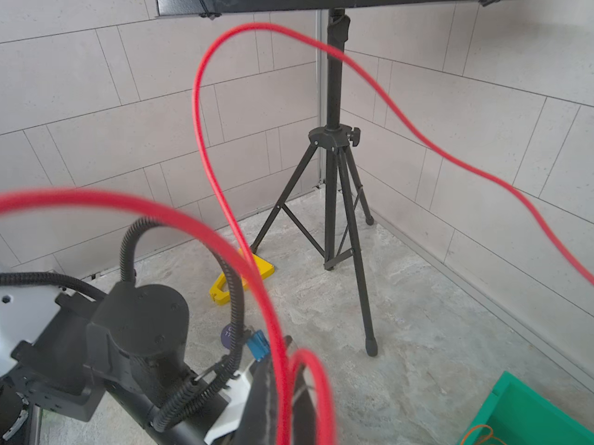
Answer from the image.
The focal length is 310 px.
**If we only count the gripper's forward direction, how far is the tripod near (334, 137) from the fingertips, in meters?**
0.389 m

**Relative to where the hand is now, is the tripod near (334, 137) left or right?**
right

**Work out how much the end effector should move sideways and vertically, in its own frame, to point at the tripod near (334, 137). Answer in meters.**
right by 0.083 m, then down by 0.045 m

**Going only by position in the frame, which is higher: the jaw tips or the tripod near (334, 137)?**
the tripod near (334, 137)

